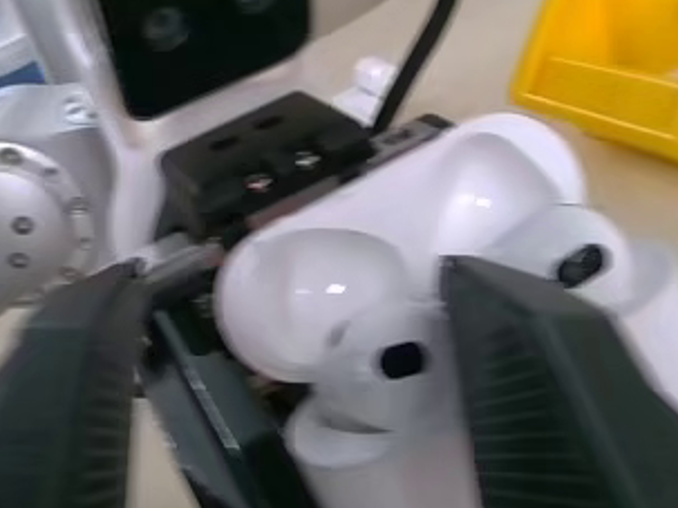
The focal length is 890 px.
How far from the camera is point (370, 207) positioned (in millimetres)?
122

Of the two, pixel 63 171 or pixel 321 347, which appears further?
pixel 63 171

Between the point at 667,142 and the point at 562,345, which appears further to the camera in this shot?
the point at 667,142

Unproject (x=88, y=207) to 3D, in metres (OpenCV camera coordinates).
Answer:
(-0.072, -0.014, 0.247)

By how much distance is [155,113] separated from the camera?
0.17 metres

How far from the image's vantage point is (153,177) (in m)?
0.19

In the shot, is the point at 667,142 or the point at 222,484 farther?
the point at 667,142

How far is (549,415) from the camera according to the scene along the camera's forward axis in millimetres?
73

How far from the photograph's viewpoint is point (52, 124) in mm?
242

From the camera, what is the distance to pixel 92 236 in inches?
9.88

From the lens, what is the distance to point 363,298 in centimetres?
11.9

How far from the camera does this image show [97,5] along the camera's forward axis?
14.6 cm

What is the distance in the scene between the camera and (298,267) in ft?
0.39

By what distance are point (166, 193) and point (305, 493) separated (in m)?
0.08

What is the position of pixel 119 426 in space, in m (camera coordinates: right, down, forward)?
(-0.020, 0.015, 0.077)

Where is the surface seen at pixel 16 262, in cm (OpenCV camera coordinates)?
(-9.5, 0.2, 24.9)

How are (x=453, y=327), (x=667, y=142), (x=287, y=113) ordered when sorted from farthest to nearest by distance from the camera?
1. (x=667, y=142)
2. (x=287, y=113)
3. (x=453, y=327)

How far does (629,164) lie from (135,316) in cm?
34.2

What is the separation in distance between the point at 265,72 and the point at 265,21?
0.045 ft

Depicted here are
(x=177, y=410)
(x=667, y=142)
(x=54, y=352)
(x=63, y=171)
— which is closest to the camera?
(x=54, y=352)

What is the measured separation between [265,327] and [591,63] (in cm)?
32.3

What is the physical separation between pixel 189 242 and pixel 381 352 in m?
0.07
